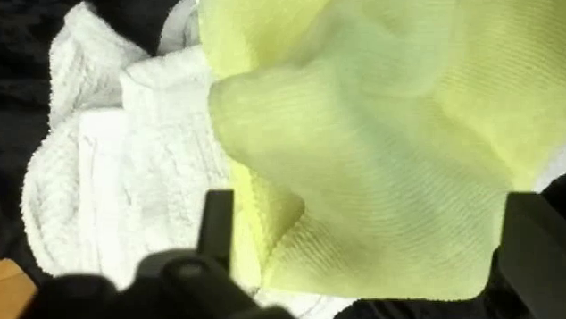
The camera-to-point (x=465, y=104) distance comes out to 0.204m.
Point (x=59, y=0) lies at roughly 0.328m from the camera.
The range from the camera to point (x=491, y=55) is 0.200m.
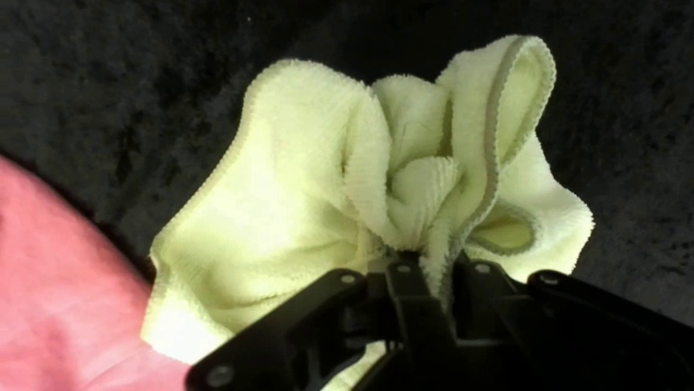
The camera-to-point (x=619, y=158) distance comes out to 0.198m.
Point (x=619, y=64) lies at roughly 0.183m from the camera.
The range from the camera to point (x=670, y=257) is 0.219m.
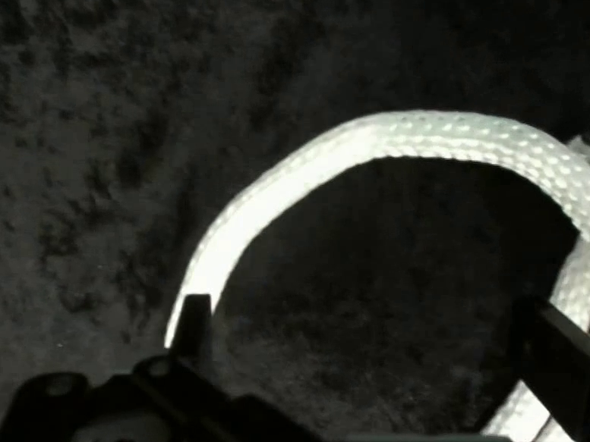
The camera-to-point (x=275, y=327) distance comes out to 0.199m.
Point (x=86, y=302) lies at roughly 0.198m from the camera.
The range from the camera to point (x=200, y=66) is 0.178m.
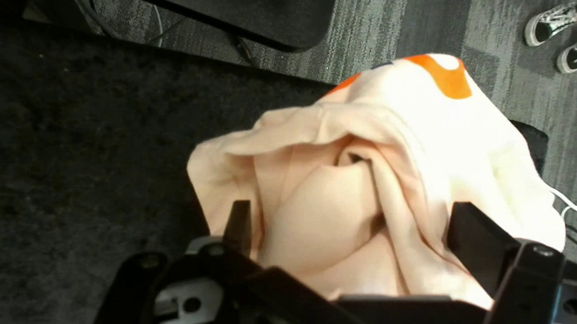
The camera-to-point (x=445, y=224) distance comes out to 0.160m.
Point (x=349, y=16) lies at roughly 1.216m from the camera.
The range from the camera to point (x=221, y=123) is 0.184m.
